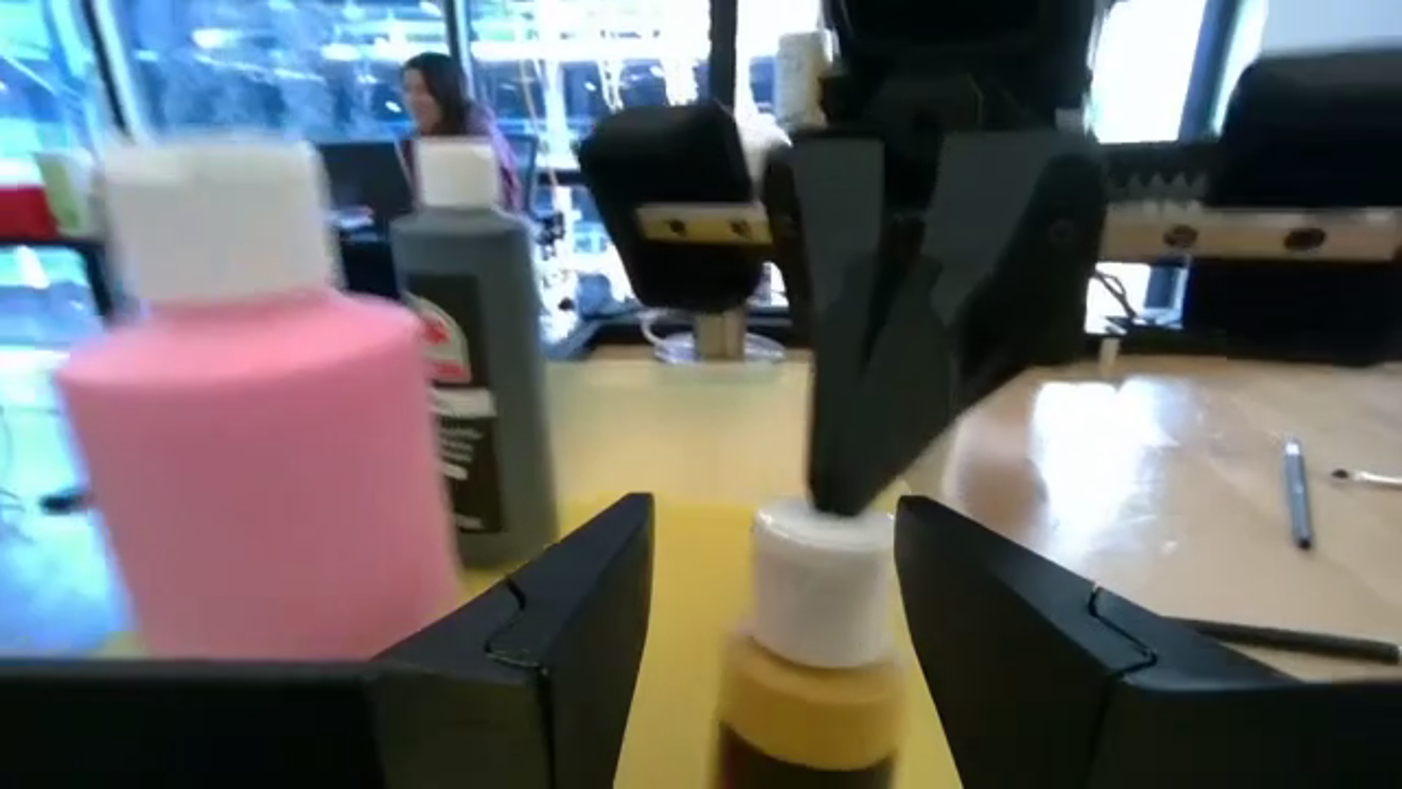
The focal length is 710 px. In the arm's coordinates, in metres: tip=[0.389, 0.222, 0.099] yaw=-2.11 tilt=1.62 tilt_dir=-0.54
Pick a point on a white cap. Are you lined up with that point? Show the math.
White cap: at (822, 603)
Where the gripper would land, going straight down: (772, 546)
Offset right in the picture ≈ 0.007 m
Offset up in the picture ≈ -0.006 m
Picture right, in the arm's axes = (cos(yaw), sin(yaw)) = (cos(-2.11), sin(-2.11)) = (-0.513, -0.858)
Picture up, in the arm's axes = (-sin(yaw), cos(yaw)) = (0.858, -0.513)
Move = offset right · picture right + offset up · picture up = 0.007 · (-0.513, -0.858) + (-0.006) · (0.858, -0.513) = (-0.009, -0.003) m
New position = tip + move = (0.389, 0.222) + (-0.009, -0.003) = (0.380, 0.219) m
Length of the move = √((-0.009)² + (-0.003)²) = 0.009 m
Lined up (within 0.02 m)? 0.009 < 0.02, so yes
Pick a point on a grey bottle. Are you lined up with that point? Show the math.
Grey bottle: at (487, 362)
Where the gripper would land, going straight down: (772, 546)
Offset right in the picture ≈ -0.092 m
Offset up in the picture ≈ 0.152 m
Picture right, in the arm's axes = (cos(yaw), sin(yaw)) = (cos(-2.11), sin(-2.11)) = (-0.513, -0.858)
Picture up, in the arm's axes = (-sin(yaw), cos(yaw)) = (0.858, -0.513)
Move = offset right · picture right + offset up · picture up = -0.092 · (-0.513, -0.858) + 0.152 · (0.858, -0.513) = (0.178, 0.001) m
New position = tip + move = (0.389, 0.222) + (0.178, 0.001) = (0.567, 0.223) m
Length of the move = √(0.178² + 0.001²) = 0.178 m
Lined up (within 0.02 m)? 0.178 ≥ 0.02, so no
